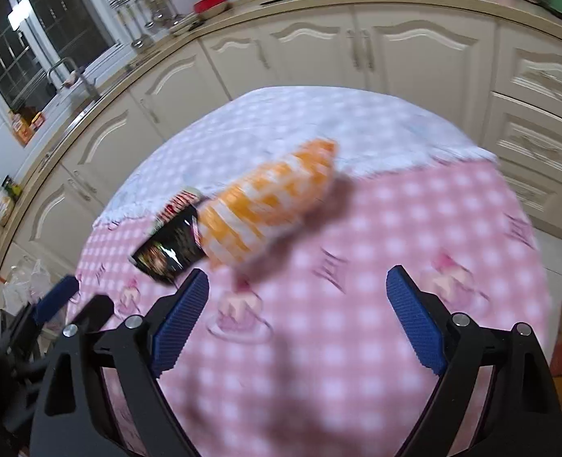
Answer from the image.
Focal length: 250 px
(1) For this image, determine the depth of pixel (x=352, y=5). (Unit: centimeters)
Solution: 46 cm or so.
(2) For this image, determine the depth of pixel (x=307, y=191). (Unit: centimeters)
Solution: 17 cm or so.
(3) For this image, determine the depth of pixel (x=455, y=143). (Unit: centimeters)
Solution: 19 cm or so.
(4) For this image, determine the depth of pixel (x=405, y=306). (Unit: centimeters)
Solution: 9 cm or so.
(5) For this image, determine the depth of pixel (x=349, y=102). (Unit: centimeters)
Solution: 27 cm or so.
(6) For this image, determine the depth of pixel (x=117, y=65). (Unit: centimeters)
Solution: 105 cm or so.
